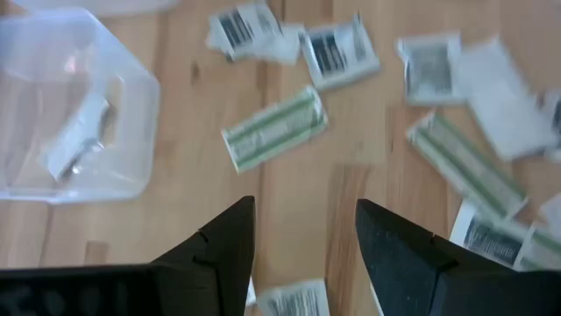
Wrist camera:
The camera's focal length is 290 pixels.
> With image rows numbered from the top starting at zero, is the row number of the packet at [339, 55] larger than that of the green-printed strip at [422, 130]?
no
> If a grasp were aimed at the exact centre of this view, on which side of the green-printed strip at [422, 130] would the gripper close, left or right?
left
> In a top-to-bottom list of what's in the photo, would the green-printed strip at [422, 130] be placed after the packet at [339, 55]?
yes
